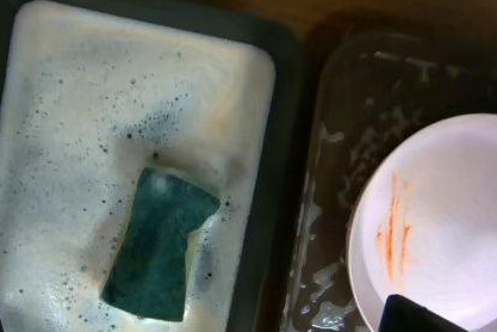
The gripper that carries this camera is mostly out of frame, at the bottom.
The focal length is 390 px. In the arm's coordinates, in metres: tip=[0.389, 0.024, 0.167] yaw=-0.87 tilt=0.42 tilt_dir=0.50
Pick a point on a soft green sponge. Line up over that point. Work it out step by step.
Soft green sponge: pixel (173, 206)
Where the gripper would land: (170, 228)
Gap right in the image ≈ 0.002 m
Gap up in the image ≈ 0.014 m
Image right, in the arm's axes = (cos(yaw), sin(yaw)) = (cos(-0.87), sin(-0.87)) = (0.645, -0.764)
Image up, in the arm's axes = (-sin(yaw), cos(yaw)) = (0.764, 0.645)
Move = gap right × image right + gap up × image up = 0.002 × (0.645, -0.764) + 0.014 × (0.764, 0.645) = (0.012, 0.008) m
Target = tip + move = (0.389, 0.024) + (0.012, 0.008) = (0.401, 0.032) m
Length of the move = √(0.012² + 0.008²) = 0.014 m
Lined up before the move (within 0.02 m)? 0.014 < 0.02, so yes
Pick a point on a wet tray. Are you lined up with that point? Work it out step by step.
Wet tray: pixel (401, 80)
Where the gripper would land: (170, 228)
Gap right in the image ≈ 0.166 m
Gap up in the image ≈ 0.102 m
Image right, in the arm's axes = (cos(yaw), sin(yaw)) = (cos(-0.87), sin(-0.87)) = (0.645, -0.764)
Image up, in the arm's axes = (-sin(yaw), cos(yaw)) = (0.764, 0.645)
Move = gap right × image right + gap up × image up = 0.166 × (0.645, -0.764) + 0.102 × (0.764, 0.645) = (0.185, -0.061) m
Target = tip + move = (0.389, 0.024) + (0.185, -0.061) = (0.574, -0.037) m
Length of the move = √(0.185² + (-0.061)²) = 0.195 m
Lined up (within 0.02 m)? 0.195 ≥ 0.02, so no
